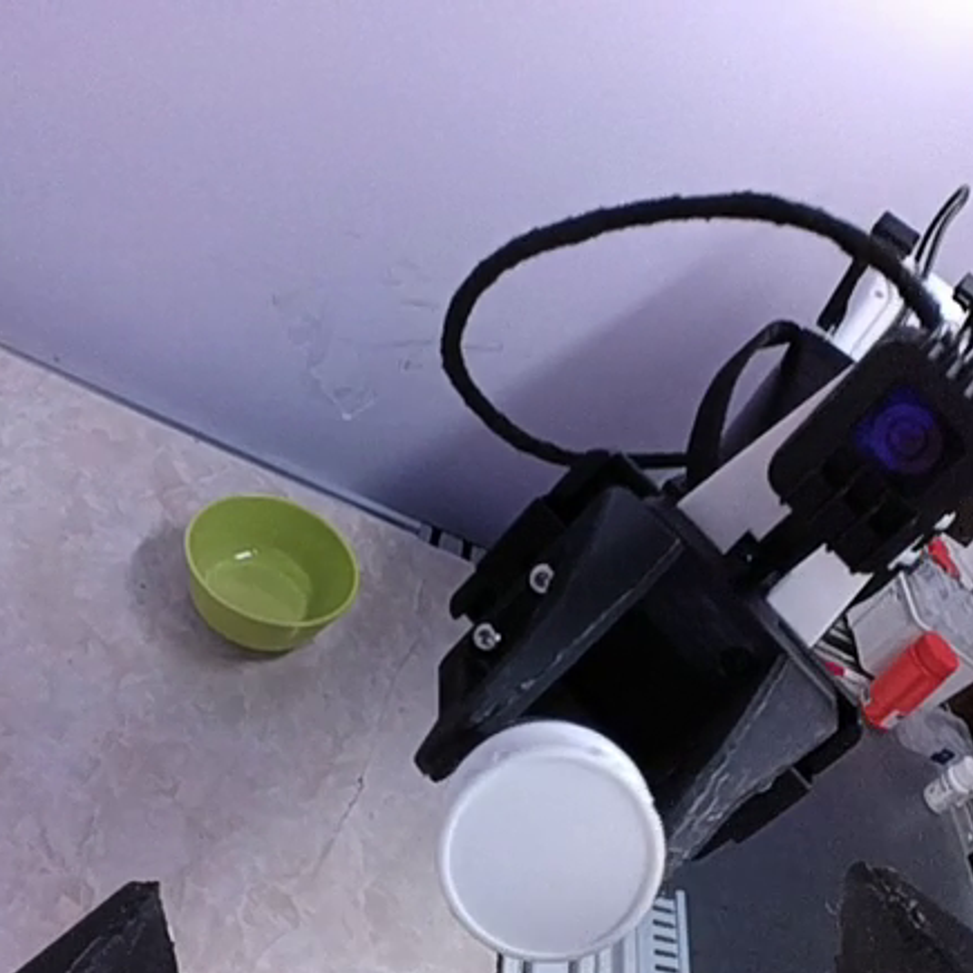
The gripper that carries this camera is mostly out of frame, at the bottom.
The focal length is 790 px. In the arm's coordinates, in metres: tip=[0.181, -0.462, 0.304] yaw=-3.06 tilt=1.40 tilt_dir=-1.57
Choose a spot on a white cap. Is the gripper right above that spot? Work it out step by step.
White cap: at (551, 839)
Spot straight below the gripper: (506, 929)
Offset right in the image ≈ 0.000 m
Offset up in the image ≈ 0.007 m
Image right, in the arm's axes = (cos(yaw), sin(yaw)) = (cos(-3.06), sin(-3.06)) = (-0.997, -0.082)
Image up, in the arm's axes = (-sin(yaw), cos(yaw)) = (0.082, -0.997)
Move = offset right × image right + offset up × image up = 0.000 × (-0.997, -0.082) + 0.007 × (0.082, -0.997) = (0.001, -0.007) m
New position = tip + move = (0.181, -0.462) + (0.001, -0.007) = (0.182, -0.469) m
Length of the move = √(0.001² + (-0.007)²) = 0.007 m
Lined up (within 0.02 m)? 0.007 < 0.02, so yes
